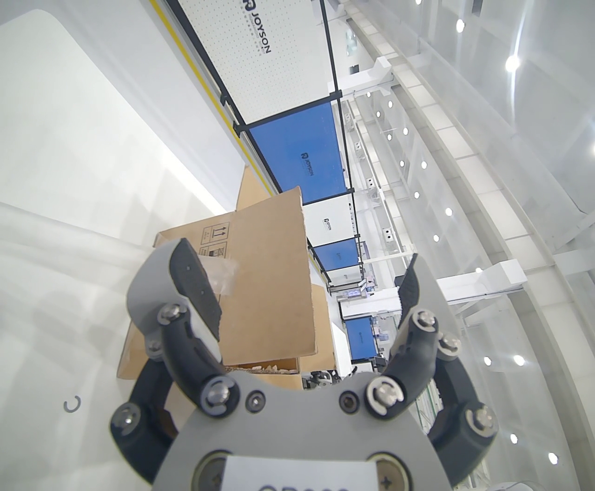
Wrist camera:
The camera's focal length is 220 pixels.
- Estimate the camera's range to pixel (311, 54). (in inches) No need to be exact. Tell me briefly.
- The estimated depth of pixel (311, 54) from the camera is 73 inches.
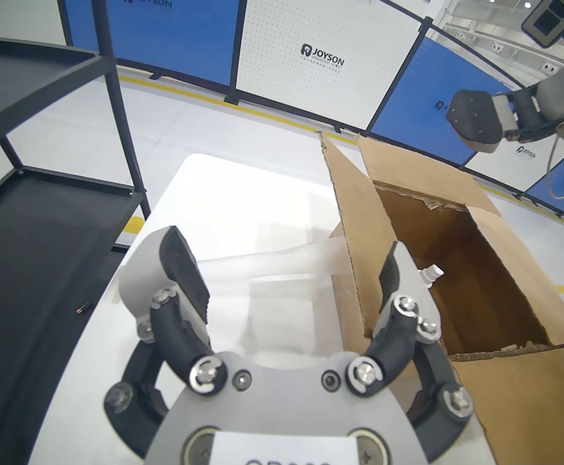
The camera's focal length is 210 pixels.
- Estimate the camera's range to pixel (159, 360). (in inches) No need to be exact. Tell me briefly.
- The estimated depth of pixel (159, 360) from the camera is 3 inches.
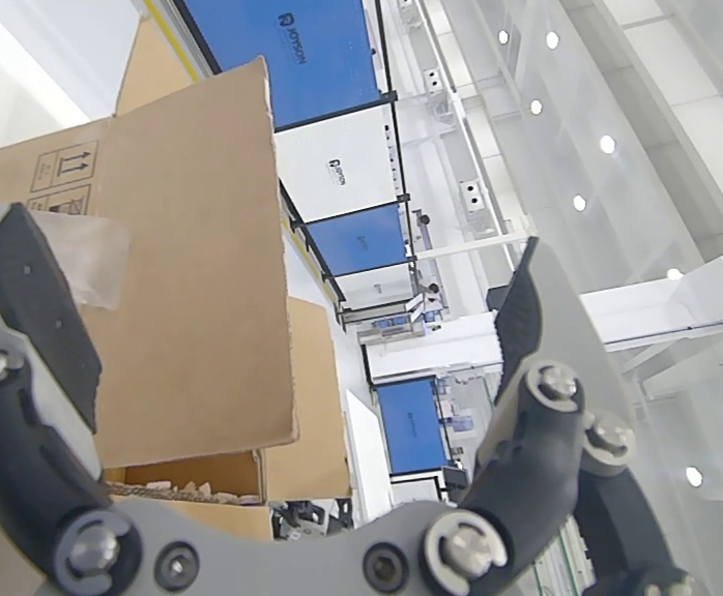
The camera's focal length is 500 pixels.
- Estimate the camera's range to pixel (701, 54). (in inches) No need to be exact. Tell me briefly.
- The estimated depth of pixel (701, 54) from the camera is 191 inches.
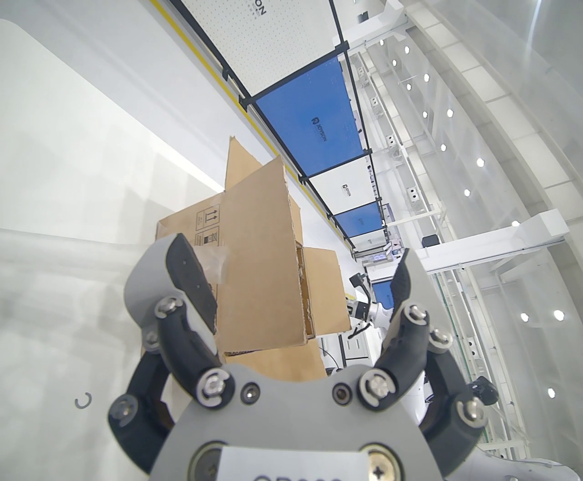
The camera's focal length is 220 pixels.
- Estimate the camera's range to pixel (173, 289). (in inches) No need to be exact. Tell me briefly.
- The estimated depth of pixel (173, 289) from the camera is 3 inches.
